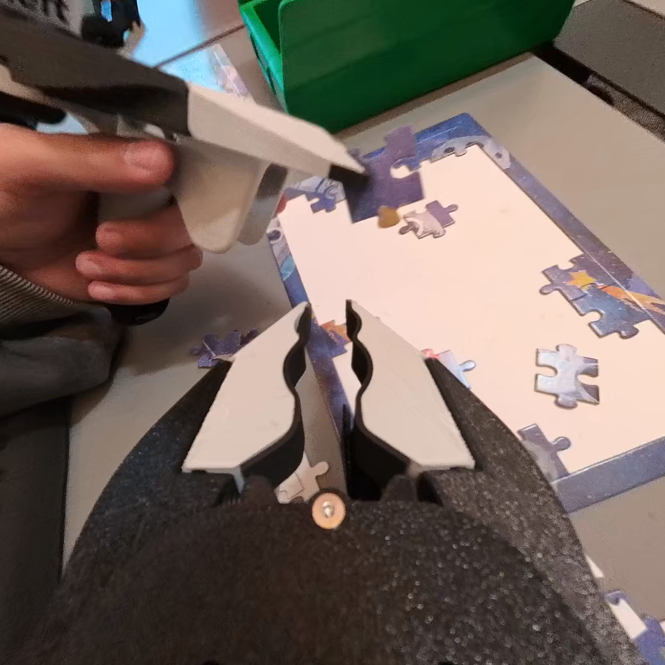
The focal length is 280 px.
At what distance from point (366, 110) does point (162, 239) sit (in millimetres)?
251

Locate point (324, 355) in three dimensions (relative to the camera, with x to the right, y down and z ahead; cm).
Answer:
(-0.6, 1.7, 19.8)

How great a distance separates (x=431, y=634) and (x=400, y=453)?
0.030 m

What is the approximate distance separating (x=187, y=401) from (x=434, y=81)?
1.183 feet

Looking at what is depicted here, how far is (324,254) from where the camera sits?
232mm

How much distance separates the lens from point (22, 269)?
150 millimetres

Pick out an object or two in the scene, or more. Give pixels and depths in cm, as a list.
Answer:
- puzzle tray (450, 287): 20.0 cm
- green bin (396, 46): 23.7 cm

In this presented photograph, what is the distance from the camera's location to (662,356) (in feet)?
0.526

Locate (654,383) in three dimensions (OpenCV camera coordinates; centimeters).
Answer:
(18.0, 2.8, 15.6)

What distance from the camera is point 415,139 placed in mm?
263

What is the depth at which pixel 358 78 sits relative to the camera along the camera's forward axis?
250 millimetres

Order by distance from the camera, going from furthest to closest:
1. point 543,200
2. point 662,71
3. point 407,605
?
point 662,71 > point 543,200 > point 407,605

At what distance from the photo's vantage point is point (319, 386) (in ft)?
0.622

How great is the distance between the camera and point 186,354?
21.8 cm

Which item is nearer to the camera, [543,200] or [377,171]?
[377,171]

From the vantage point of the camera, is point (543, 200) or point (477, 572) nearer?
point (477, 572)

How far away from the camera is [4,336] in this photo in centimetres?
17.5
